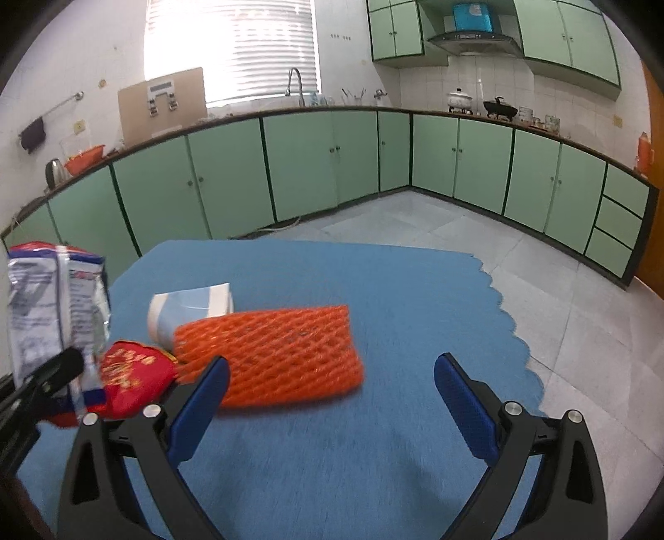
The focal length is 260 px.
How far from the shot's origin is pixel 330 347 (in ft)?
0.54

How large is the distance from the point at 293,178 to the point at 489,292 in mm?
1493

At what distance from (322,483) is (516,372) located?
0.524 feet

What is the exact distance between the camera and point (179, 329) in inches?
6.12

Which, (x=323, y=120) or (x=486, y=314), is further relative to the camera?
(x=323, y=120)

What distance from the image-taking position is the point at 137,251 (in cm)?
109.7

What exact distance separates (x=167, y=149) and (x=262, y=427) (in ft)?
4.55

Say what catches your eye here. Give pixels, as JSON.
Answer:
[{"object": "orange net", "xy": [270, 353]}]

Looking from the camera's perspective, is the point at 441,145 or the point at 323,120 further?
the point at 441,145

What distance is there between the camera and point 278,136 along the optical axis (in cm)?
130.4

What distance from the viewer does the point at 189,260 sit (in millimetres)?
348

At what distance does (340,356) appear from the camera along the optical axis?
163mm

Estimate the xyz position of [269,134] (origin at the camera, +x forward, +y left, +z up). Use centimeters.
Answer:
(126.9, 36.9, 86.2)

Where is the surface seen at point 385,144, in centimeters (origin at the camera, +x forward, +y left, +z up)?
(181.8, -42.6, 112.0)

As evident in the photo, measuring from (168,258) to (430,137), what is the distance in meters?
2.17

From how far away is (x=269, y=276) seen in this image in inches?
11.65

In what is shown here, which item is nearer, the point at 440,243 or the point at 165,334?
the point at 165,334

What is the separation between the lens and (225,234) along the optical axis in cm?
141.4
